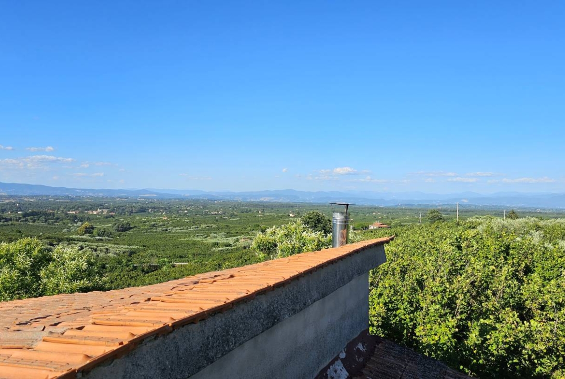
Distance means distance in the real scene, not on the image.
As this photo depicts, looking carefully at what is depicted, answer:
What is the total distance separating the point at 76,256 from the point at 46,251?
1.99 metres

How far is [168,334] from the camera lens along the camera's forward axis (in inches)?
69.9

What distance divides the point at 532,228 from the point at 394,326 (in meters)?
30.5

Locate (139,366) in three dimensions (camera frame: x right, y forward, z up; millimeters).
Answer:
(-670, 1622, -830)

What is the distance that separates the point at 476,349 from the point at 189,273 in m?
30.6

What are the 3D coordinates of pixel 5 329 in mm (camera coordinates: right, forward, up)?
(-2316, 2889, -1171)

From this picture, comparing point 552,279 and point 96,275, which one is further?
point 96,275

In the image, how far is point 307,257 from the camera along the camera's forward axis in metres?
4.29

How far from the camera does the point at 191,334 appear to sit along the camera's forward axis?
191 cm

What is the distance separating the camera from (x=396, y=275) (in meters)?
13.6

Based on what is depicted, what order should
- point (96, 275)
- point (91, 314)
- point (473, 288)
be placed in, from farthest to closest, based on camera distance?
point (96, 275) → point (473, 288) → point (91, 314)

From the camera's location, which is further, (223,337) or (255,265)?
(255,265)

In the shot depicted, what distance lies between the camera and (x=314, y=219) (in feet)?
188

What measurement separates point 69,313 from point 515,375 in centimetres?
1063

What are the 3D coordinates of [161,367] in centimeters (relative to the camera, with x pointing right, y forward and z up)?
(-61, 173, -89)

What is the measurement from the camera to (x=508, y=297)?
11273 mm

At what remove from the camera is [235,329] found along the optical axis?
2213 mm

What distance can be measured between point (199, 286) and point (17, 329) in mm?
1414

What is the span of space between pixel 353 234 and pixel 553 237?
577 inches

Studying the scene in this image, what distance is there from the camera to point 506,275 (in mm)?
11766

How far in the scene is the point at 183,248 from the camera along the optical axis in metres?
61.5

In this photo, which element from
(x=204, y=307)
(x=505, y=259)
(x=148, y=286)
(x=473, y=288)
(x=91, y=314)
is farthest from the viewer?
(x=505, y=259)

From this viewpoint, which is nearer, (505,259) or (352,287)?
(352,287)
